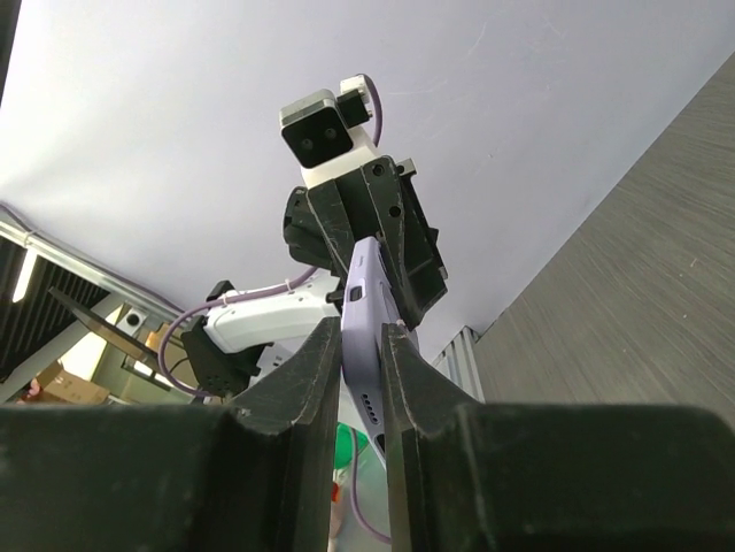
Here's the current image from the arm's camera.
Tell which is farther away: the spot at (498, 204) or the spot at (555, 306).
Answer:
the spot at (498, 204)
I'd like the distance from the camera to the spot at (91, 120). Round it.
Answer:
75 centimeters
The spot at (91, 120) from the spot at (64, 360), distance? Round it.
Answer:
424 centimeters
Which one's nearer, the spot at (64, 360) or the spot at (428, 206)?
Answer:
the spot at (428, 206)
